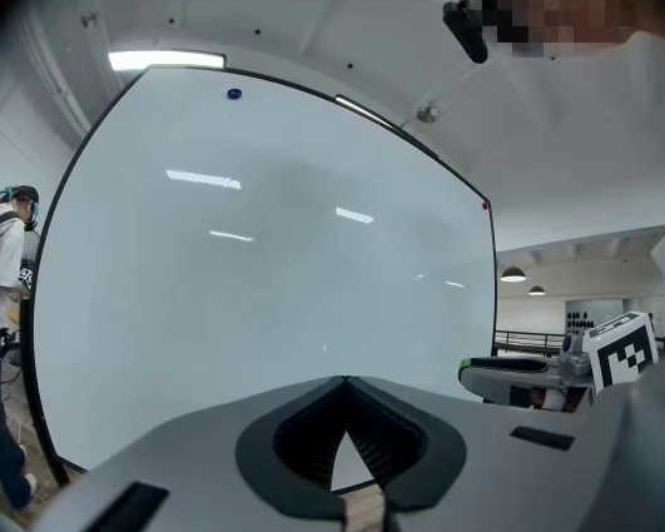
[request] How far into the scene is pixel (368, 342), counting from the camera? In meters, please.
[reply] 0.317 m or so.
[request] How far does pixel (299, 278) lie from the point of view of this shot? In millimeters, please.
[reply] Looks like 294 mm.
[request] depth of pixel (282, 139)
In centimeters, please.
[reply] Close to 32.3 cm.
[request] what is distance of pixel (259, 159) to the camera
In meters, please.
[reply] That's 0.301 m.
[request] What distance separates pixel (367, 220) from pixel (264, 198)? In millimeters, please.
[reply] Around 189 mm, point to point.
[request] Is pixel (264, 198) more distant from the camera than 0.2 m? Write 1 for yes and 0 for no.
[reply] 1
